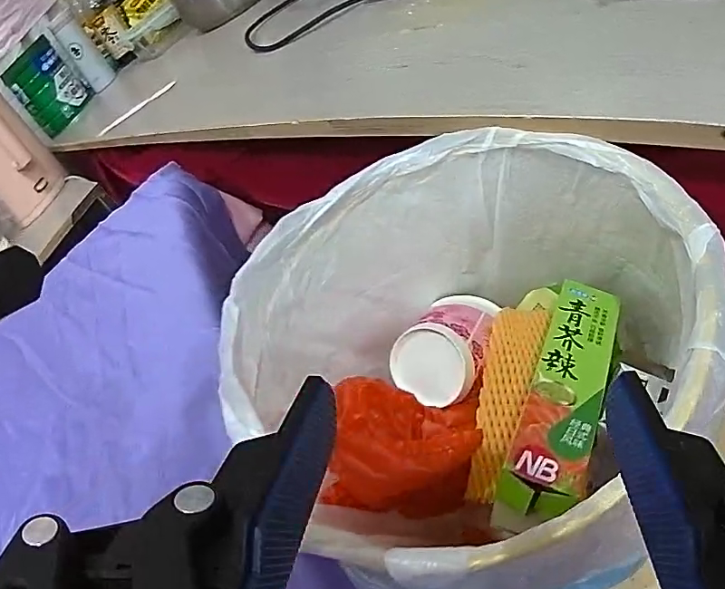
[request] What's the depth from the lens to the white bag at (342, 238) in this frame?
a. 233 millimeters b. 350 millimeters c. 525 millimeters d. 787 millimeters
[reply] b
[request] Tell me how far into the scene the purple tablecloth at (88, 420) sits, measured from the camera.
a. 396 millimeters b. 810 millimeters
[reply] a
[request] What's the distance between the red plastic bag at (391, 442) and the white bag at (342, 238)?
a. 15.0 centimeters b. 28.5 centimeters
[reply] a
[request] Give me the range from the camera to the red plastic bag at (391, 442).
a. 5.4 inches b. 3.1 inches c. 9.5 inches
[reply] c
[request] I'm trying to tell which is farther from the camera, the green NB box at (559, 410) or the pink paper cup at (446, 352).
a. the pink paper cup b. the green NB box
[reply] a
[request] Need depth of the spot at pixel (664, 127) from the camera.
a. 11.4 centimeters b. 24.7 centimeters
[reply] b
